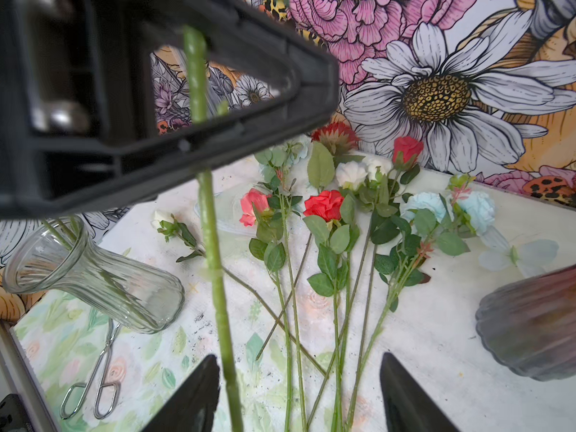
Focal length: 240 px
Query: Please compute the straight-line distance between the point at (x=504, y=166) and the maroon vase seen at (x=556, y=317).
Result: 304 mm
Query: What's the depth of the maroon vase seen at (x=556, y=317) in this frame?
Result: 206 mm
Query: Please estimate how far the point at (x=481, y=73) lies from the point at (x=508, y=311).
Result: 309 mm
